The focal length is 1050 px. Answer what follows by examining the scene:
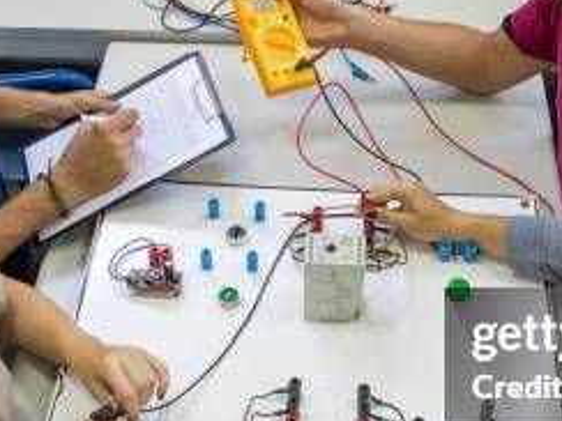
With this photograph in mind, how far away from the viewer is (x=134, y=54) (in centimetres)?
190

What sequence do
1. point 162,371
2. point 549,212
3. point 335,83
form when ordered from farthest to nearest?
point 335,83, point 549,212, point 162,371

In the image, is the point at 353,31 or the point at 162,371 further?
the point at 353,31

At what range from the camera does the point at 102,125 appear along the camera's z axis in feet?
5.11

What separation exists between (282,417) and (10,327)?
1.22ft

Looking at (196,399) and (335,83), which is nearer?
(196,399)

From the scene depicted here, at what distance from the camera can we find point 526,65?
1760 mm

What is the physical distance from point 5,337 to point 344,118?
0.67 meters

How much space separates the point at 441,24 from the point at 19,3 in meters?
0.79

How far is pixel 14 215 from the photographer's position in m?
1.53

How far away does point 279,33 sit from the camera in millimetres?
1703

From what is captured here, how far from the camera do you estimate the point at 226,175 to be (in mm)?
1638

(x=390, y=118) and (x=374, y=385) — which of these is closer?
(x=374, y=385)

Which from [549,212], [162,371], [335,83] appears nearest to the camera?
[162,371]

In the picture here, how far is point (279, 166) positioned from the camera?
1653 mm

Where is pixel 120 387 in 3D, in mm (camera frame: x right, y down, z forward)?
(-190, 211, 1265)

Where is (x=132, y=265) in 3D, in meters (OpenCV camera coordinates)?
(-0.21, 0.08, 1.48)

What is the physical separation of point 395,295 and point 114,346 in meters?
0.38

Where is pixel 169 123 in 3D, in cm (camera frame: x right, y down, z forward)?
(-17, -14, 166)

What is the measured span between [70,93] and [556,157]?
0.84 meters

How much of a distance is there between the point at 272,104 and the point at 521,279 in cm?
56

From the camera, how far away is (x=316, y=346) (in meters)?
1.36

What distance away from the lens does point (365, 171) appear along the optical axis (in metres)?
1.63
